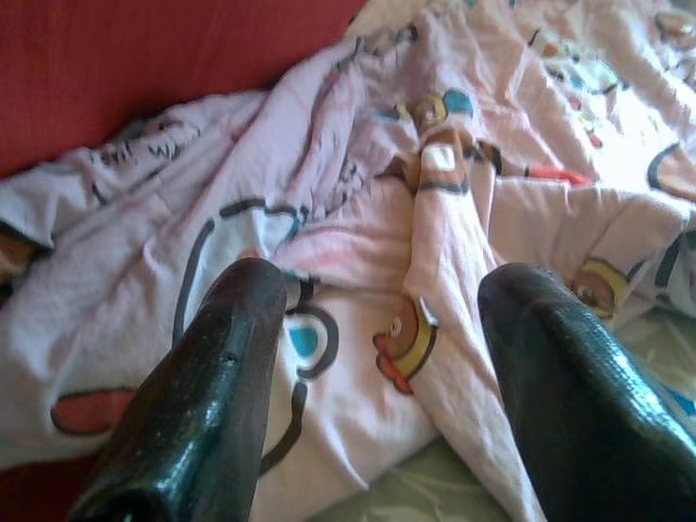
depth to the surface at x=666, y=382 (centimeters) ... 41.1
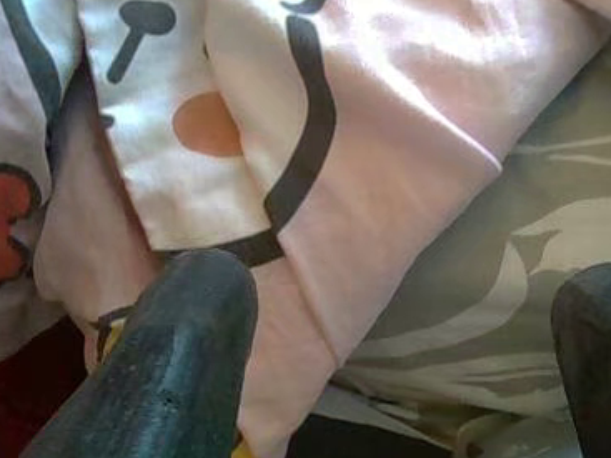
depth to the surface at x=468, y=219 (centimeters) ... 25.4
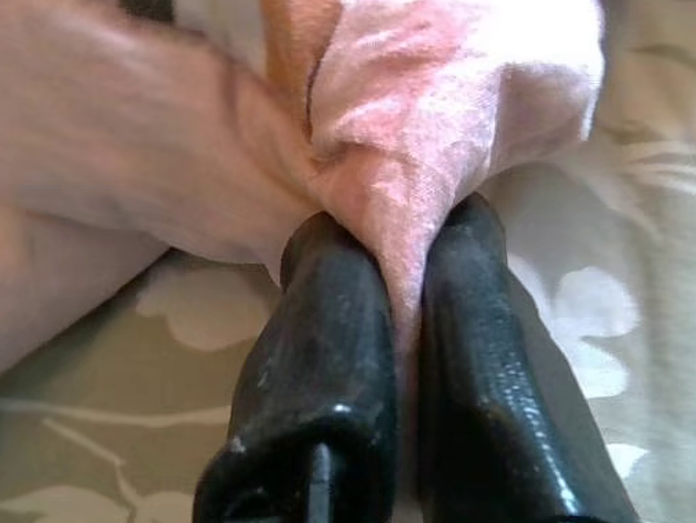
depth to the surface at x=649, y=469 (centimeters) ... 12.3
